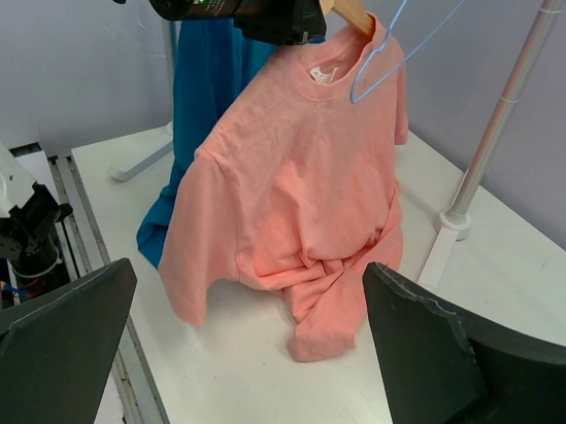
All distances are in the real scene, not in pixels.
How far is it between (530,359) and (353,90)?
435mm

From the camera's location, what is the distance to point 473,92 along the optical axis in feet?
2.62

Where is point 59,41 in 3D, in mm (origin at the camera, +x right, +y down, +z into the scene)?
(-399, -304, 705)

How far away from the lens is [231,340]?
21.55 inches

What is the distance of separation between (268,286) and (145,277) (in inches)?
8.08

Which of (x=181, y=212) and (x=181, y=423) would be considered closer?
(x=181, y=212)

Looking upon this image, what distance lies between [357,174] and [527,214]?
427 millimetres

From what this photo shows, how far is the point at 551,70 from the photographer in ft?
2.20

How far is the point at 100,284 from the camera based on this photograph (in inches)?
4.73

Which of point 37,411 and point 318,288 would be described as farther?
point 318,288

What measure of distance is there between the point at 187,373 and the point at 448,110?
2.364 ft

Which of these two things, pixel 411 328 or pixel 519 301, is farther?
pixel 519 301

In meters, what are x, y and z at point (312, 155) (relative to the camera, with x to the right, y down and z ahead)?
(0.035, -0.066, 0.483)

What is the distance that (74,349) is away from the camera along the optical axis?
0.336 ft

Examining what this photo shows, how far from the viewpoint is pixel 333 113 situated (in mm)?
467

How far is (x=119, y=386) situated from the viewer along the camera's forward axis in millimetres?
491

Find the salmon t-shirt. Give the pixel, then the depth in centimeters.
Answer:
(286, 199), 50.1 centimeters

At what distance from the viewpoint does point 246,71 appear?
52.2 cm
